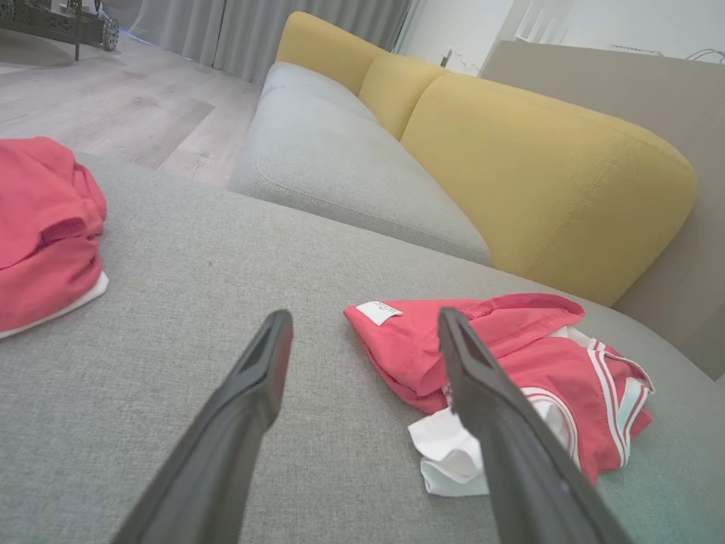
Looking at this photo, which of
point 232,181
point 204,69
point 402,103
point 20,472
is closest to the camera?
point 20,472

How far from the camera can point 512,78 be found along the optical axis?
1.494m

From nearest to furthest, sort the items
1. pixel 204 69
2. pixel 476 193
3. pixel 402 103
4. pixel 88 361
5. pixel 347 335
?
pixel 88 361 < pixel 347 335 < pixel 476 193 < pixel 402 103 < pixel 204 69

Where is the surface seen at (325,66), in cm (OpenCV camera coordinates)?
(-25.2, -136.1, 238.3)

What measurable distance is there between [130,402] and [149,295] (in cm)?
8.2

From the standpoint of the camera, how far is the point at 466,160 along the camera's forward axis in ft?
3.471

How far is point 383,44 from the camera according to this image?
3.085 meters

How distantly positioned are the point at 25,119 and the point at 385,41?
2.778m

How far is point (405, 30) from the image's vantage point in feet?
9.360

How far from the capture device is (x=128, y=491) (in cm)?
16.3

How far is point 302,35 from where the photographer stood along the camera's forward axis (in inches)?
91.00

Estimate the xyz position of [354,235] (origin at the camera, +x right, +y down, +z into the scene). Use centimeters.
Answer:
(-1.1, -4.7, 46.5)

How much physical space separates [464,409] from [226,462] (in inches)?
1.97

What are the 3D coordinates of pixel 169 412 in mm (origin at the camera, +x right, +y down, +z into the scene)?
(-103, 75, 195)

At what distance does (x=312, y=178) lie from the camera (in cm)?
67.1

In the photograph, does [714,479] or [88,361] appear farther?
[714,479]

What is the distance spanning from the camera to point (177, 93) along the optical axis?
6.464 feet

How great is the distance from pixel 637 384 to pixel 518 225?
0.524m

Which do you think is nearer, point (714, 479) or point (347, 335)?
point (347, 335)

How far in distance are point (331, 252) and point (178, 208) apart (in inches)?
6.20

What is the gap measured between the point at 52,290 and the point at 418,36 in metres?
2.967

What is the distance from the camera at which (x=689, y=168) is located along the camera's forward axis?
710 millimetres

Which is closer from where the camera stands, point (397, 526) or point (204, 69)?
point (397, 526)
